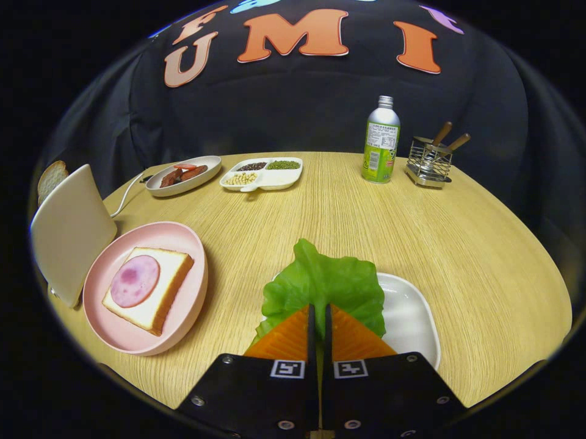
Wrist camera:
What distance is there between the white tray near (413,317) and the lettuce leaf near (325,283)? -> 3.7 in
Could you check which is nearer to the camera, the wooden table near (444,244) or the white tray near (413,317)? -> the white tray
Could you estimate how far the bread slice near (160,292) is from the camera? -> 6.5 in
Which would the camera see as farther away: the lettuce leaf near (325,283) or the surface at (323,92)? -> the surface at (323,92)
Compare the depth of the surface at (314,141) and the surface at (420,266); which is closer to the camera? -> the surface at (420,266)
Tell me how far it is between the surface at (343,119) and the bread slice near (160,292). -> 27.2 in
Of the surface at (372,316) and the surface at (270,221), which sits deeper in the scene? -> the surface at (270,221)
What is the true 3D distance from the surface at (270,221) to the wooden table near (444,244)? -> 10.2 in
